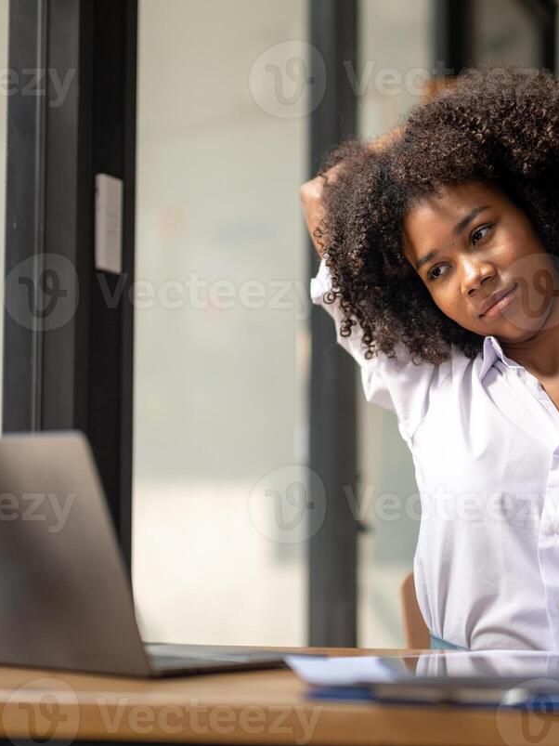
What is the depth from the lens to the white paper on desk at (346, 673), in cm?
103.4
